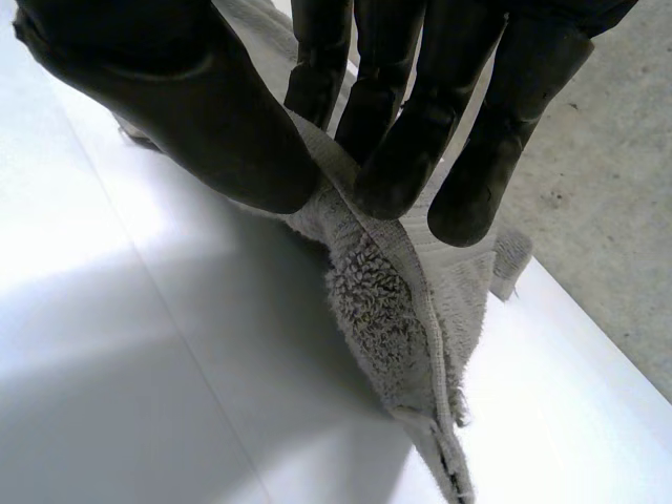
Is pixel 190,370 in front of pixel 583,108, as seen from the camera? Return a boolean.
True
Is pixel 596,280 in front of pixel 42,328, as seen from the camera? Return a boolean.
False
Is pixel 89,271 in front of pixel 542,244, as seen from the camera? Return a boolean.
True
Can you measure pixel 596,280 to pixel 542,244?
Around 81 millimetres.
